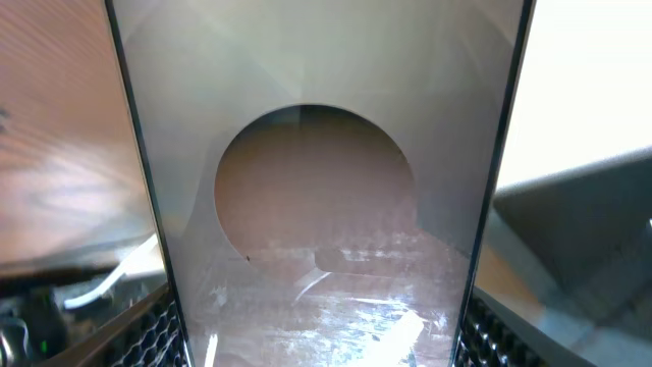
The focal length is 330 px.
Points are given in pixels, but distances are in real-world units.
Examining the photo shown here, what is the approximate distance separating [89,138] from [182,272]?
12.01 inches

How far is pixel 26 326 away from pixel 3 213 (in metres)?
0.201

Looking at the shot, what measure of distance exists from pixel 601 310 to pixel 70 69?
117.8cm

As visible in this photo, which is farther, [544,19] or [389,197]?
[544,19]

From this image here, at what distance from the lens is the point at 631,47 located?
34.3cm

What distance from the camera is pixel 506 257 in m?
1.015

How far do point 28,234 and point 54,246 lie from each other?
0.069 m

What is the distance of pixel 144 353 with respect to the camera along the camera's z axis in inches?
2.82

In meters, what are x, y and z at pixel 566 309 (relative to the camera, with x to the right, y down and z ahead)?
(0.701, 0.369, 0.964)

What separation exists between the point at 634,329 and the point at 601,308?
80 mm

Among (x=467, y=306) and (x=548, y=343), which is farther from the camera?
(x=467, y=306)

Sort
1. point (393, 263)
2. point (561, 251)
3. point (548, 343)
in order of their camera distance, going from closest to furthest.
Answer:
point (548, 343) → point (393, 263) → point (561, 251)

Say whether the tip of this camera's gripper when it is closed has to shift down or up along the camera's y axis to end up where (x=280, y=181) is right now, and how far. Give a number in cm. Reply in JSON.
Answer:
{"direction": "up", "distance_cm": 3.4}

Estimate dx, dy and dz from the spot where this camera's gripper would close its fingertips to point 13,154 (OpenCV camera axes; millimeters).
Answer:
(-260, -58, 177)

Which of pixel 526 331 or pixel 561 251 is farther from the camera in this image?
pixel 561 251

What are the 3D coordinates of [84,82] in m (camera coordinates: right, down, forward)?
(-0.192, -0.080, 0.257)

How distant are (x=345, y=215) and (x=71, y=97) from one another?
287 mm

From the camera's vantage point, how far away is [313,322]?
3.43 inches

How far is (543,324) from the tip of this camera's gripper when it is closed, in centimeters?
114.0

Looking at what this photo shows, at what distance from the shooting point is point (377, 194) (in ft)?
0.259

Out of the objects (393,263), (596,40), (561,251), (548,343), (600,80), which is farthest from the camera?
(561,251)

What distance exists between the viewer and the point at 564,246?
878 millimetres

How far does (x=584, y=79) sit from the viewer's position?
41.0 cm

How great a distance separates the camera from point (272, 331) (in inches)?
3.47

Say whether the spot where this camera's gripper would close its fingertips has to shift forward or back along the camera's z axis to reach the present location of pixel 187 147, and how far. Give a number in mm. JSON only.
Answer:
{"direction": "back", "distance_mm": 18}

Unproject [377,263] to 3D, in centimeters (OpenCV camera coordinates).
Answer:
(1.2, 2.0, 8.3)

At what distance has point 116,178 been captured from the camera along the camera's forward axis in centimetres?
40.0
